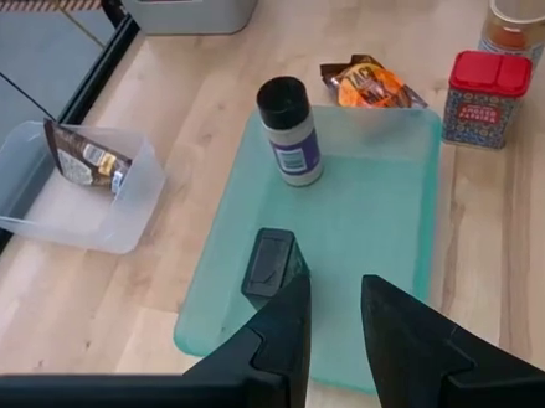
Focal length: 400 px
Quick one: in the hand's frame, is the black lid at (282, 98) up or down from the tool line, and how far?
4.1 cm up

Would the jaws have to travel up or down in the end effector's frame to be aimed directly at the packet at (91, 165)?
down

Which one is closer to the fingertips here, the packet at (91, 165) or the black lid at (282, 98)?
the black lid

